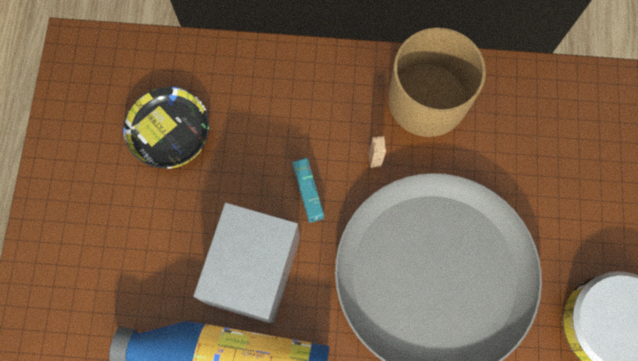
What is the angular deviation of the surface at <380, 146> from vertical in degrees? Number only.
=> 89
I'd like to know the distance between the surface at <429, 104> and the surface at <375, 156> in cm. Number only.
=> 9.1
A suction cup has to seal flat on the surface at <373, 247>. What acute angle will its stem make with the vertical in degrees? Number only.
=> 0
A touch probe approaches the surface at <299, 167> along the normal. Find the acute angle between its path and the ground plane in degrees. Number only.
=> 89
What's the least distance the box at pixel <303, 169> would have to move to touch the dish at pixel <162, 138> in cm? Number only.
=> 8.2
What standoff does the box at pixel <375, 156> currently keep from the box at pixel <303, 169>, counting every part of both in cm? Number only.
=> 5.5
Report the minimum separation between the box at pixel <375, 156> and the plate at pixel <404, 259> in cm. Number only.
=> 2.2
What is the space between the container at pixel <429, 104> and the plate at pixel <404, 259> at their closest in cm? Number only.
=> 4.1
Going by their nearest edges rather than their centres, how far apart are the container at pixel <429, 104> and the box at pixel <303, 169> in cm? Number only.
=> 9.2
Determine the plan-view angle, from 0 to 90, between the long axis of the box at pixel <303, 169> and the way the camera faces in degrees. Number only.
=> 16
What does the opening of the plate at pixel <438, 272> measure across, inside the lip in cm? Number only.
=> 17.4
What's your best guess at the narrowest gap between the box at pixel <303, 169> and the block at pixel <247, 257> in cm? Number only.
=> 1.6
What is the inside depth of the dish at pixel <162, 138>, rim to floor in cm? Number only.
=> 1.3
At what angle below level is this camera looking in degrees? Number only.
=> 75
